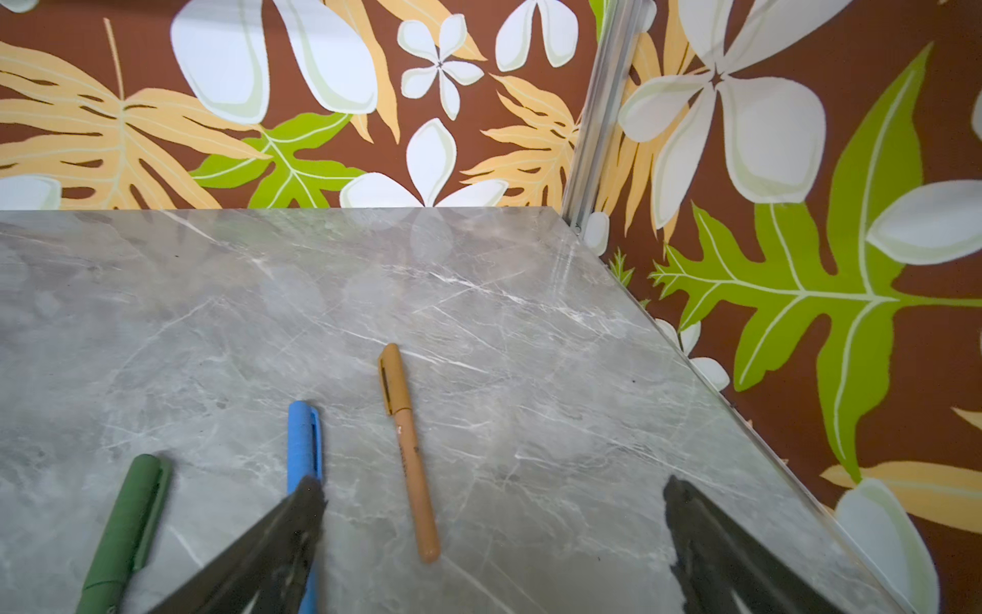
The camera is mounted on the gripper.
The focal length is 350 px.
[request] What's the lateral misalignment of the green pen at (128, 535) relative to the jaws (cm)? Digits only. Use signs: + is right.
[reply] -16.8
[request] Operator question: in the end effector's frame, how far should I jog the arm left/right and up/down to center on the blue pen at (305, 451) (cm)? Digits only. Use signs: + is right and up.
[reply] [-10.3, -7.0]
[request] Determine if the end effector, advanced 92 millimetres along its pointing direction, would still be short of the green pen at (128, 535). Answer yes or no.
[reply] No
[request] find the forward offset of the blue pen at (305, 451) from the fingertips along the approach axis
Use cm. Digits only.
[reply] 8.0
